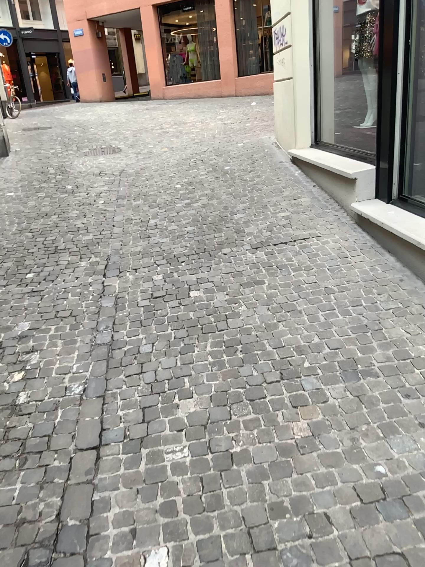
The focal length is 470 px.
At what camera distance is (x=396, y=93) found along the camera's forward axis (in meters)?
3.84

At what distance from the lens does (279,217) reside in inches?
187

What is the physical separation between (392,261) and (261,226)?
136cm

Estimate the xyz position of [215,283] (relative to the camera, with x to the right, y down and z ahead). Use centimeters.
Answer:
(2, 5, 366)

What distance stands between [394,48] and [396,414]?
303cm

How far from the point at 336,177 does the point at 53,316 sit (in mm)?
3187

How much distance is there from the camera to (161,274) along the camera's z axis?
3.92 metres

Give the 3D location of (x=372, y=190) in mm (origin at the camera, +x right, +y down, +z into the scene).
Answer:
(1447, -783, 4270)

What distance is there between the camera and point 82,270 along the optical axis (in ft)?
13.7

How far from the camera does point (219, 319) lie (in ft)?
10.5

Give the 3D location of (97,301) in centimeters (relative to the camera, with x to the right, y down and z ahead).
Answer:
(-88, 18, 363)

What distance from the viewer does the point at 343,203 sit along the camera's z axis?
4680mm

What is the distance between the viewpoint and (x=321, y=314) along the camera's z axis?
3090mm

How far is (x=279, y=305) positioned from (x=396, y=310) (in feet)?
2.48

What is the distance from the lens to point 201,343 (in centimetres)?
297

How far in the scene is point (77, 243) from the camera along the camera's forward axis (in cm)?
477
